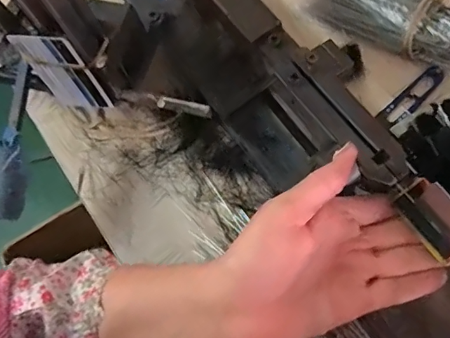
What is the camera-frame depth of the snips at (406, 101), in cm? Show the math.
Opposite edges: (383, 125), (442, 69)
Physical span across the view ≈ 8.5 cm
Span in pixels = √((442 − 383)² + (125 − 69)²) = 81 px
Focal length ≈ 470 px
Depth = focal length × physical span ÷ span in pixels = 470 × 8.5 ÷ 81 = 49.3 cm
